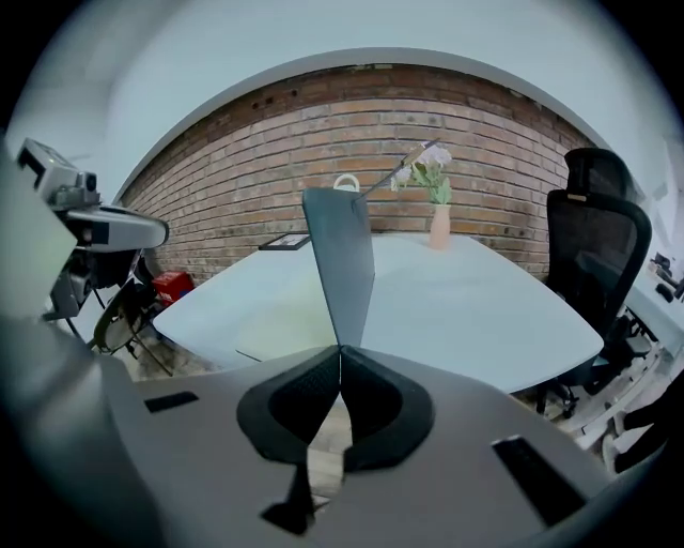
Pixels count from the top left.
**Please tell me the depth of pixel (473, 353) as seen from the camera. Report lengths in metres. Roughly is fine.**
0.14 meters

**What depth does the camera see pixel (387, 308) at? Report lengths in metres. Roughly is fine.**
0.23 meters

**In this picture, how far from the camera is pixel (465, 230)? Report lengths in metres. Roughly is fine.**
0.58 meters

